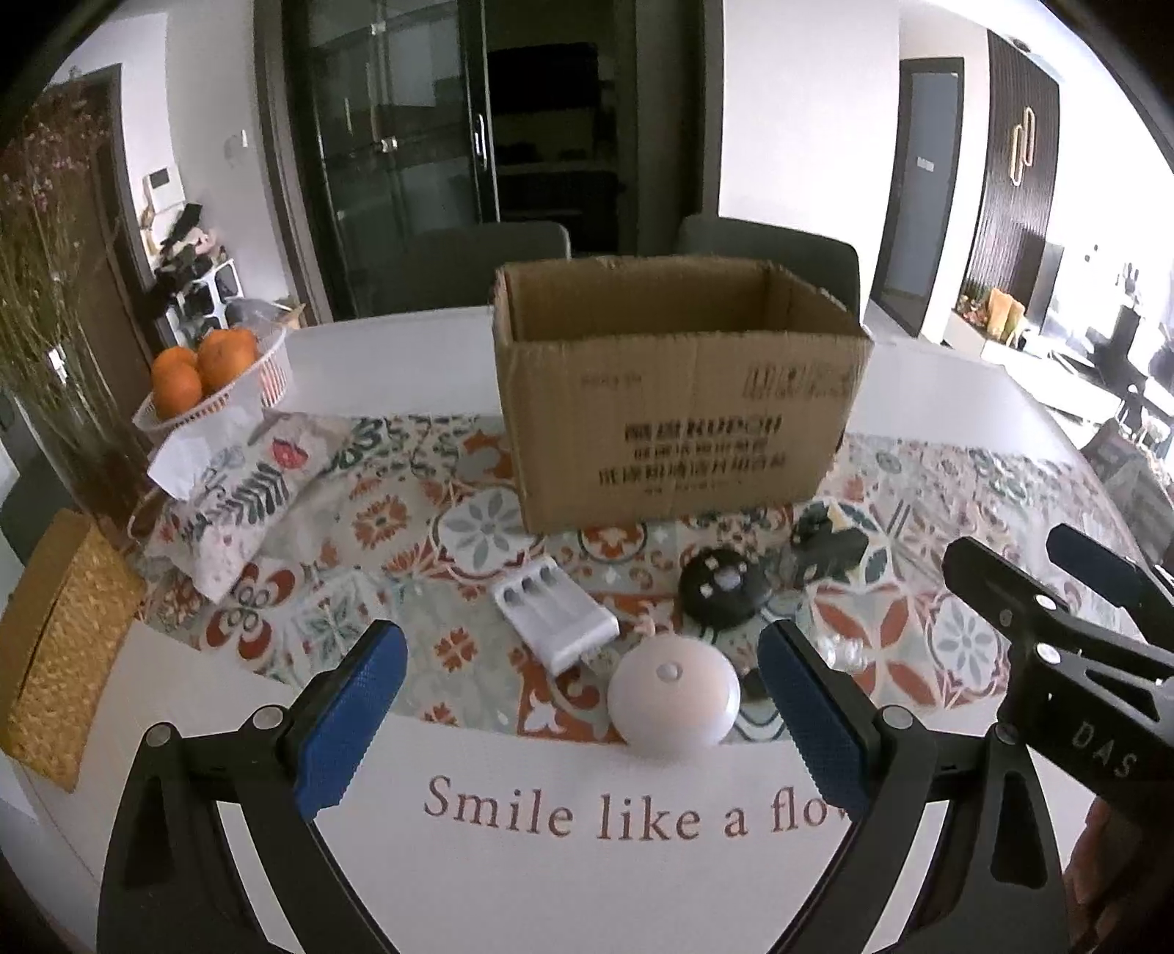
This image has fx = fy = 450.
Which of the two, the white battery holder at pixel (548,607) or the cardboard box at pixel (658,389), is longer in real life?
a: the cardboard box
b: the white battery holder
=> a
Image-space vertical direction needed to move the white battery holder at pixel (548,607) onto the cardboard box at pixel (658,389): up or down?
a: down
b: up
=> b
